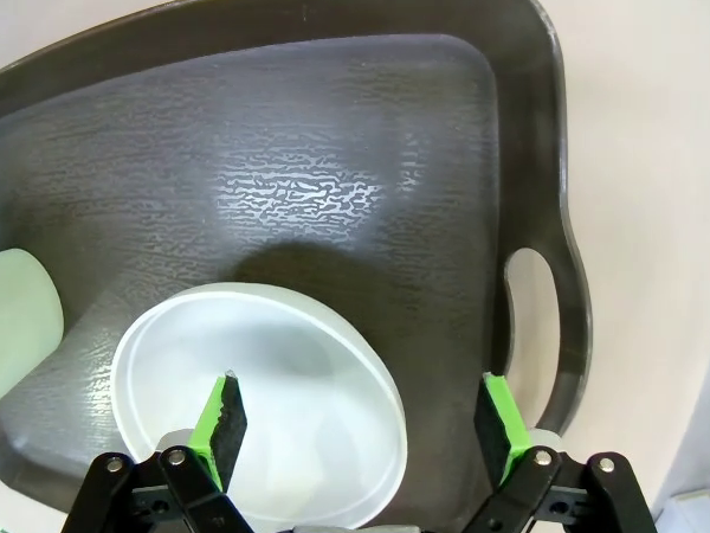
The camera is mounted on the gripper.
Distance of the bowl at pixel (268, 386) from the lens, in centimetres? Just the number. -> 16.9
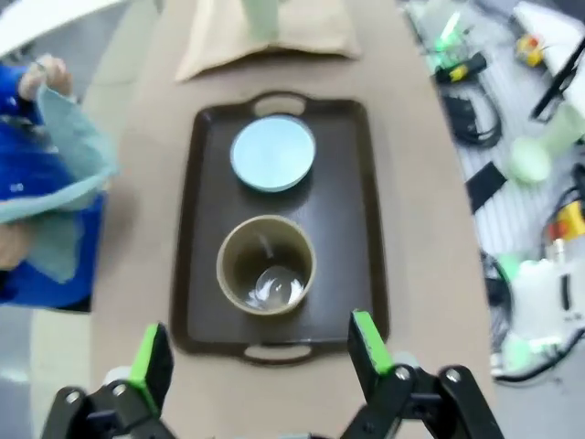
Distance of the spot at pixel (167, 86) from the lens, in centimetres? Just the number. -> 59.7
